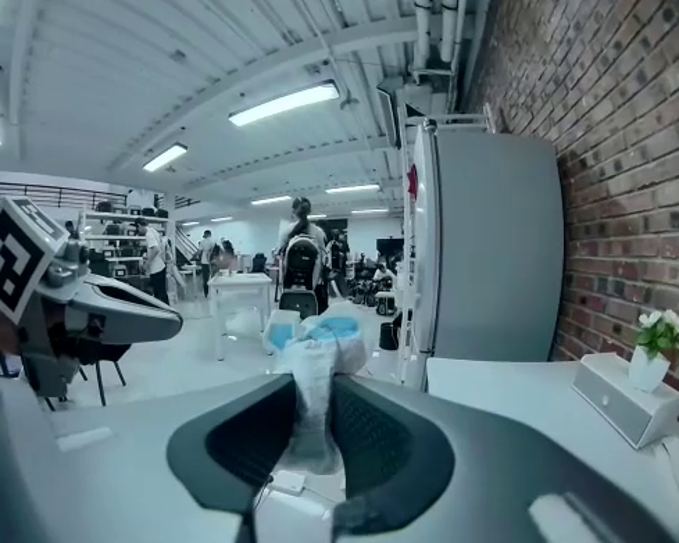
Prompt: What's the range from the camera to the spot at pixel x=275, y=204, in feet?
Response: 12.8 ft

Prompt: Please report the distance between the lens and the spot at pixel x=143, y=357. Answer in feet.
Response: 4.9 ft

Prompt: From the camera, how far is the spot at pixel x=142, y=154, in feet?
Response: 7.5 ft

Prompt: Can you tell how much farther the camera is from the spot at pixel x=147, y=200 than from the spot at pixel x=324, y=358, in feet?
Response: 10.9 ft

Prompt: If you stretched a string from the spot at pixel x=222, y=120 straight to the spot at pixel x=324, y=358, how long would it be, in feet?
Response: 10.8 ft

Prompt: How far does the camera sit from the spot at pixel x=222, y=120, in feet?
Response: 7.1 ft

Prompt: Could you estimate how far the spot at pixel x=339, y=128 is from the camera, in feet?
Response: 9.0 ft

